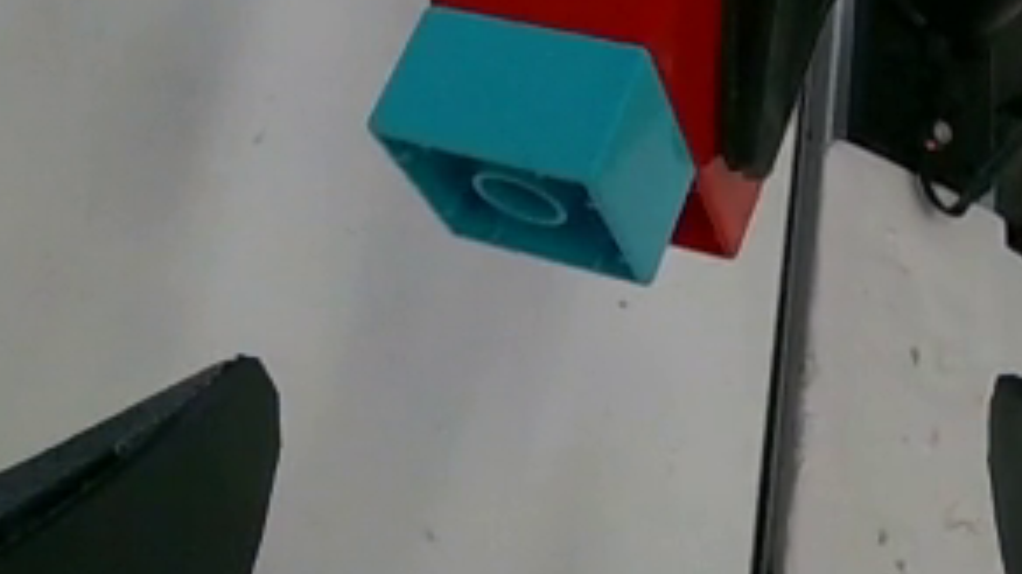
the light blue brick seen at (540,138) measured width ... 0.042m
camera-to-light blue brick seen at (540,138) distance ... 0.163m
